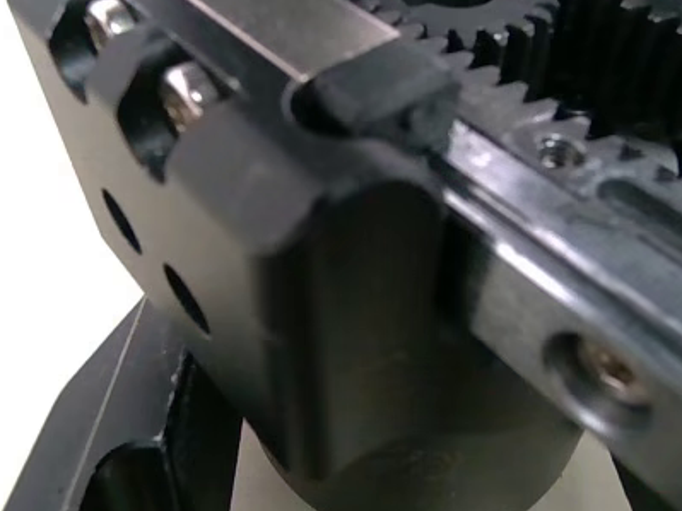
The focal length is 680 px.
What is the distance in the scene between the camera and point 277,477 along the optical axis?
9.0 cm

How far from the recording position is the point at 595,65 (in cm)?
6.0

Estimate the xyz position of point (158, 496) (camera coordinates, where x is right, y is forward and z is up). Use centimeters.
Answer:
(-1.7, 6.4, -2.2)

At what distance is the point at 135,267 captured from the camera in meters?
0.067

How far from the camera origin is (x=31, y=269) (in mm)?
113

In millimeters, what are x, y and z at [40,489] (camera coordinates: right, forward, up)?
(-26, 60, -20)

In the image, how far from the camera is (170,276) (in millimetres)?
59

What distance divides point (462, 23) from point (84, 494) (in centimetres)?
5.1

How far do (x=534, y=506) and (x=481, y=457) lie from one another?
2.4cm

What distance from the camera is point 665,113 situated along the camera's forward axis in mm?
59

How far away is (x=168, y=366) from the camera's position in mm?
67

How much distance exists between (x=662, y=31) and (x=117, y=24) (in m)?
0.047

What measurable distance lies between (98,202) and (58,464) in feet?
0.078

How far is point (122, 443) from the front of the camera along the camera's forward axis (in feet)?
0.200

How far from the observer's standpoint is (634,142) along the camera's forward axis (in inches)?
2.33

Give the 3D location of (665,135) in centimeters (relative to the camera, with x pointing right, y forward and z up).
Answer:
(2.9, 5.9, 1.1)

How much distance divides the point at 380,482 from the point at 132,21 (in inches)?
2.16
